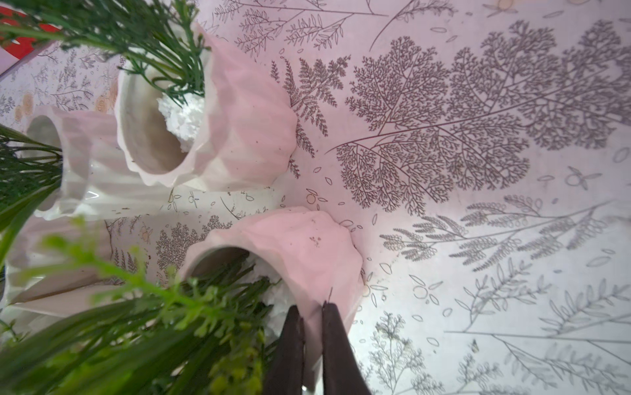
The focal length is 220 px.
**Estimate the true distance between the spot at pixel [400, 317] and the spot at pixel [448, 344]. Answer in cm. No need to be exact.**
3 cm.

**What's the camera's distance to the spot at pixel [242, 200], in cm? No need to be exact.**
20 cm.

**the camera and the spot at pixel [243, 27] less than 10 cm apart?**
No.

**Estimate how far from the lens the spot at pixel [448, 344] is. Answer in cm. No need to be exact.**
14 cm.

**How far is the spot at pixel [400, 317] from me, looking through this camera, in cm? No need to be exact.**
15 cm.

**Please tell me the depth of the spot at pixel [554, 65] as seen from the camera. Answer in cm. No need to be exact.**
12 cm.

